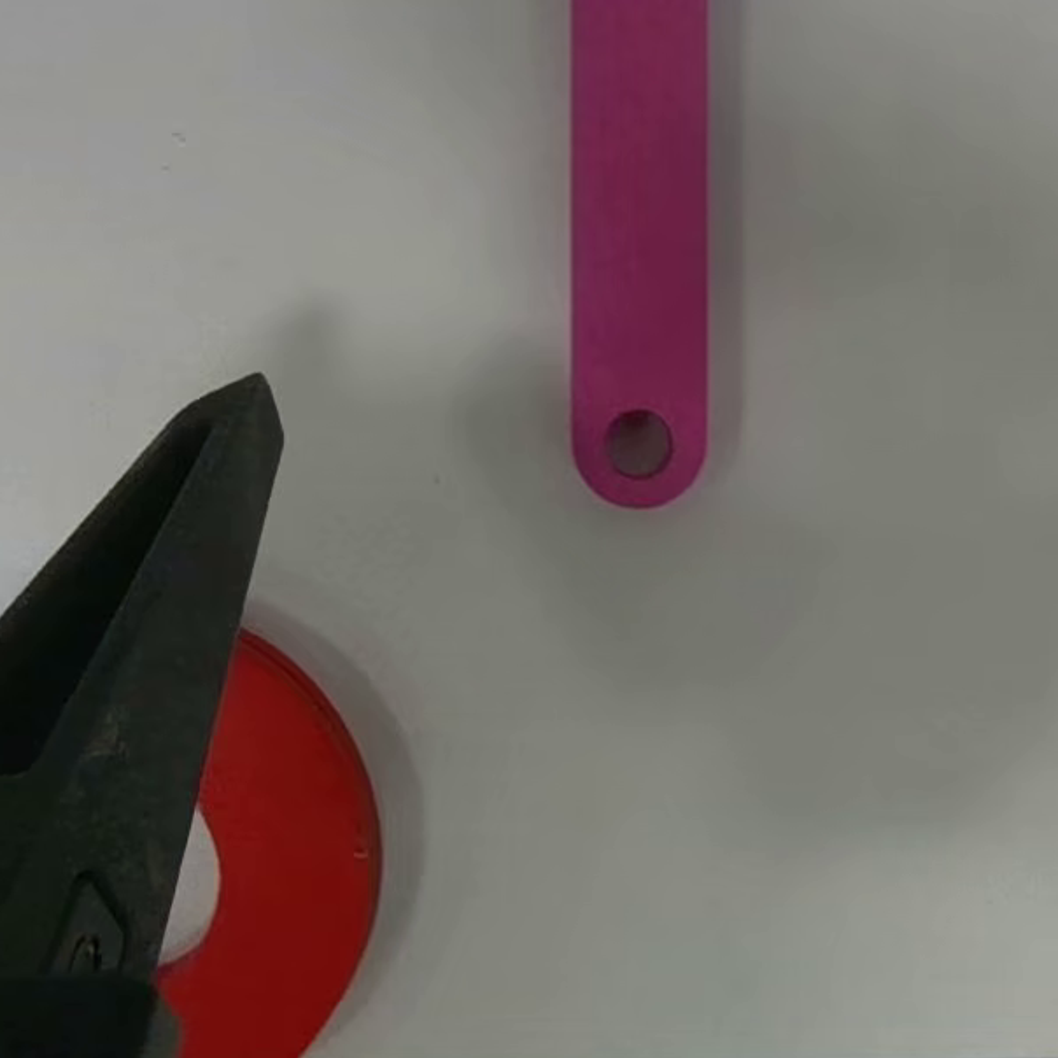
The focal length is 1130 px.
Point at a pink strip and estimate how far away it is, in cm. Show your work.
Pixel: (627, 314)
Endpoints: (573, 173), (706, 173)
Apparent size = 706 - 573 = 133 px
True size ~ 1.7 cm
Distance from the camera = focal length * true size / apparent size = 1130 * 1.7 / 133 = 14.4 cm
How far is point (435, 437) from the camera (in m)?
0.161
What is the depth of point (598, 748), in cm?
16.0
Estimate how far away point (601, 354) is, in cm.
14.8
